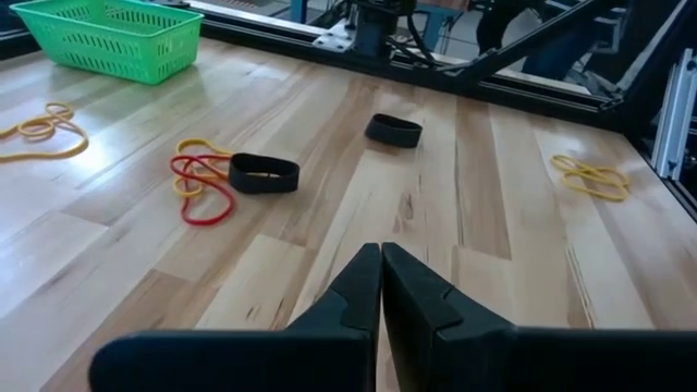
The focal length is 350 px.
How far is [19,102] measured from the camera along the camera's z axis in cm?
32.2

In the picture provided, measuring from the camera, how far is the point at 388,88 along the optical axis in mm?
477

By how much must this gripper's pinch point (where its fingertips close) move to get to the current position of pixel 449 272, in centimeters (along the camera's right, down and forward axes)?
(5.6, 3.0, 12.7)

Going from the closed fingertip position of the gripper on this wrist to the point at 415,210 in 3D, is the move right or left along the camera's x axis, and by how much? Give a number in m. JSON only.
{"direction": "right", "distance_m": 0.042}

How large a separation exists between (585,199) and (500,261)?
14.6cm

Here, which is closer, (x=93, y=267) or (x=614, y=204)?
(x=93, y=267)

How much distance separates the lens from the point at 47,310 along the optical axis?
17.7 centimetres

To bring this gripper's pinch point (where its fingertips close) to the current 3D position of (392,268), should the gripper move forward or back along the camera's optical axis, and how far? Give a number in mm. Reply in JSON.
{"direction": "back", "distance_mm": 24}

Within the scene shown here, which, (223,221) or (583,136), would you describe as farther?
(583,136)

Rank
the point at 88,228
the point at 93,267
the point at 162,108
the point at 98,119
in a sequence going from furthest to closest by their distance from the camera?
the point at 162,108 → the point at 98,119 → the point at 88,228 → the point at 93,267

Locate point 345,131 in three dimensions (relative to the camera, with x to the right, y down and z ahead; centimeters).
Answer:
(-0.5, -7.1, 36.8)

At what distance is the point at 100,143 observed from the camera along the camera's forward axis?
293mm

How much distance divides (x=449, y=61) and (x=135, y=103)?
44.8 centimetres

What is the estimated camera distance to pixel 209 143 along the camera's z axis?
1.034 feet

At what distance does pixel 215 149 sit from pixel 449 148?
0.756 feet

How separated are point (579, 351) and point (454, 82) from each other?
1.637ft

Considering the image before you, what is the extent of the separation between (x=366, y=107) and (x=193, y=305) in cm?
30.3

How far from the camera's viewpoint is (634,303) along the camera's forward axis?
0.238m

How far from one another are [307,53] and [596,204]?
0.407 m

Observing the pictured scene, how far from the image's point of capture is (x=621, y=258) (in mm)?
272

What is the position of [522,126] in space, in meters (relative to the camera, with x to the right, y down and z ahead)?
(0.216, -0.091, 0.442)

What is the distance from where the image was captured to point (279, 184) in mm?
268

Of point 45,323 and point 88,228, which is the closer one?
point 45,323

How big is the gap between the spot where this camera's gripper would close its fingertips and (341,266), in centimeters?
12.2

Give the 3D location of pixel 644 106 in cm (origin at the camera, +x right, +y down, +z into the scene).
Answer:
(37.5, -11.9, 44.6)

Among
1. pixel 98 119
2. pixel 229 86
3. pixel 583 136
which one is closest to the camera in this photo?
pixel 98 119

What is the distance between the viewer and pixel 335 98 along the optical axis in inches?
16.86
